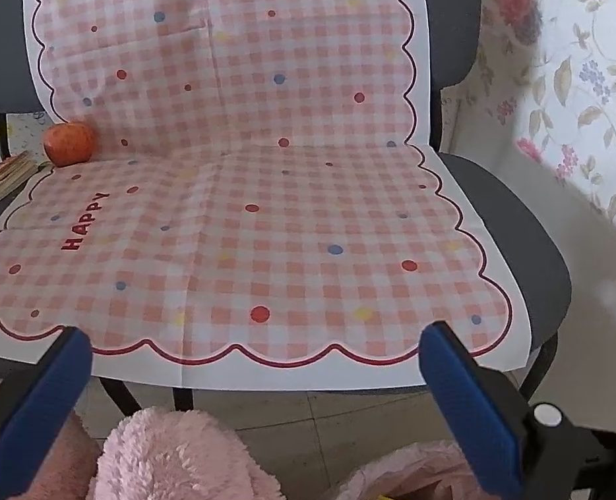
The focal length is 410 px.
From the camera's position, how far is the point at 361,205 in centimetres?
44.8

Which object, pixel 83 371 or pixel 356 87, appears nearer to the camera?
pixel 83 371

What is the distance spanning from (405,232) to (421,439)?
0.486 meters

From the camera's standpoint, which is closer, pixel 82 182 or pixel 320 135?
pixel 82 182

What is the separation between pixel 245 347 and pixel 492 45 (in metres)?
0.749

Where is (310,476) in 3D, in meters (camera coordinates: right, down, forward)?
(0.017, 0.397, 0.634)

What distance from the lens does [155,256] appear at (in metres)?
0.349

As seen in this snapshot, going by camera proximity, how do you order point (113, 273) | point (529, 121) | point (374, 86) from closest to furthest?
point (113, 273), point (374, 86), point (529, 121)

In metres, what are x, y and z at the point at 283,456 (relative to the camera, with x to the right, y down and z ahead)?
(-0.032, 0.369, 0.659)

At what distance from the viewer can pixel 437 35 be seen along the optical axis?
1.599ft

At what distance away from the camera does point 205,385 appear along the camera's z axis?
0.296 m

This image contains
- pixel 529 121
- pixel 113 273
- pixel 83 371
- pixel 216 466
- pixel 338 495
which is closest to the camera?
pixel 83 371

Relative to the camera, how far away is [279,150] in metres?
0.547

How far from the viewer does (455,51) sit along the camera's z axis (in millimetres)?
499

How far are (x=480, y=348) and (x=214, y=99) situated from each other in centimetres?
45.4

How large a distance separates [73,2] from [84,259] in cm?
37.6

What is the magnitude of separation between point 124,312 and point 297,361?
146mm

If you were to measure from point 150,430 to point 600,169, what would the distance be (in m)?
0.671

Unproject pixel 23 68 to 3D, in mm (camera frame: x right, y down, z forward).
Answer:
(-418, -268, 452)

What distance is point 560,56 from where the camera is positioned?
0.526m

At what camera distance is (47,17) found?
0.420 meters

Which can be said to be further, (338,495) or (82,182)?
(82,182)

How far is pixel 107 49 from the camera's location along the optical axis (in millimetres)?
453
